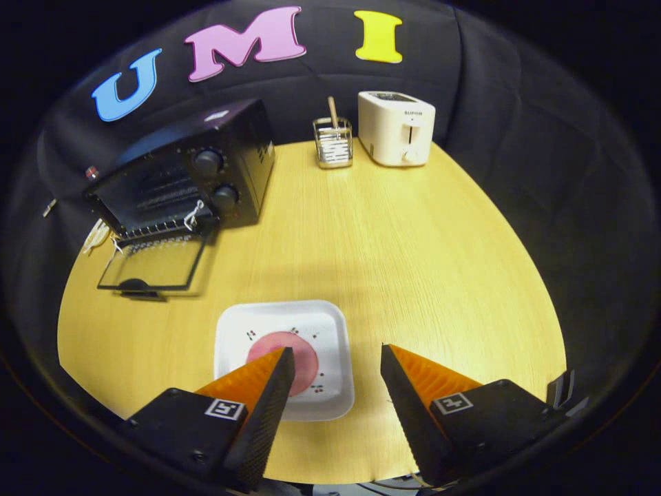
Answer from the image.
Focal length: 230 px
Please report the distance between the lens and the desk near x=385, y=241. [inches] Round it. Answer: It's 12 in away.
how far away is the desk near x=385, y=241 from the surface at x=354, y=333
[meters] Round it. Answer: Somewhere around 0.15 m.
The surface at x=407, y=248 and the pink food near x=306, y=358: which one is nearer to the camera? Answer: The pink food near x=306, y=358.
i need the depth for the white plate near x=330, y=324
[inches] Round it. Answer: It's roughly 10 in from the lens.
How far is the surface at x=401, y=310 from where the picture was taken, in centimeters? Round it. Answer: About 24 cm from the camera.
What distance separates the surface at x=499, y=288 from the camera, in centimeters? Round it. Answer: I'd say 24 cm.
